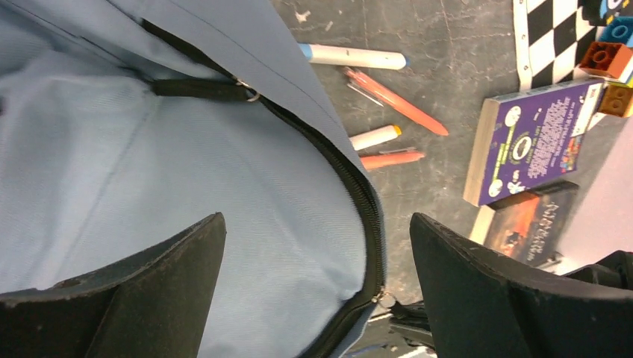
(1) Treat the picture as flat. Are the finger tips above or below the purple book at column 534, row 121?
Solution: In the picture, the finger tips are below the purple book at column 534, row 121.
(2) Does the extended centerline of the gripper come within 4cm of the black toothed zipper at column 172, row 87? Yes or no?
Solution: No.
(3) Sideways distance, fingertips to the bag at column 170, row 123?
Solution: About 8.8cm to the left, I think.
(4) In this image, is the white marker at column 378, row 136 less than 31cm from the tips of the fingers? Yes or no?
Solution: Yes.
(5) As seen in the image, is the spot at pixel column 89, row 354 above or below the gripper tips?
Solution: In the image, the spot at pixel column 89, row 354 is below the gripper tips.
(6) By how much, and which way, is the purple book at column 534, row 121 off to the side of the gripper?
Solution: My estimate is 25.3cm to the right.
